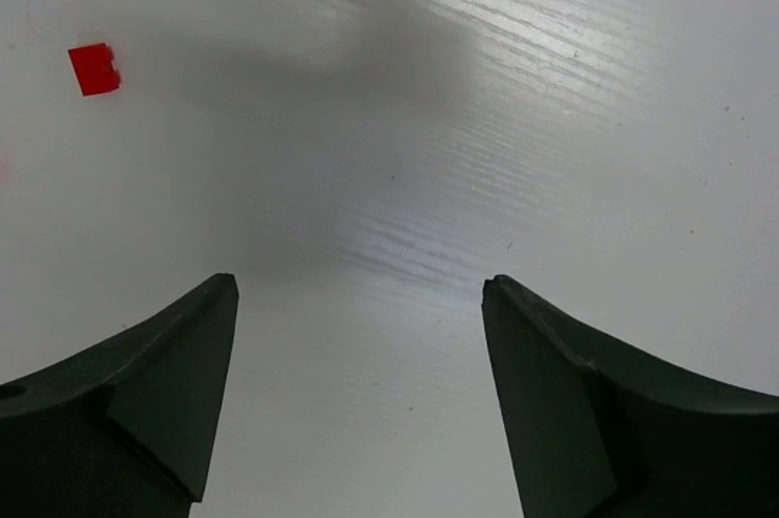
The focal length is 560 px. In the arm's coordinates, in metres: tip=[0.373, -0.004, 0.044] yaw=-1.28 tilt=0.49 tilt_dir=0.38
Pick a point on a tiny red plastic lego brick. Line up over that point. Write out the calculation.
Tiny red plastic lego brick: at (94, 60)
Going straight down, the gripper lands at: (367, 202)
Gap right in the image ≈ -0.090 m
Gap up in the image ≈ 0.052 m
Image right, in the arm's axes = (cos(yaw), sin(yaw)) = (cos(-1.28), sin(-1.28)) = (0.287, -0.958)
Image up, in the arm's axes = (-sin(yaw), cos(yaw)) = (0.958, 0.287)
Move = gap right × image right + gap up × image up = -0.090 × (0.287, -0.958) + 0.052 × (0.958, 0.287) = (0.024, 0.101) m
New position = tip + move = (0.373, -0.004) + (0.024, 0.101) = (0.397, 0.097) m
Length of the move = √(0.024² + 0.101²) = 0.104 m
Already lined up (within 0.02 m)? 0.104 ≥ 0.02, so no
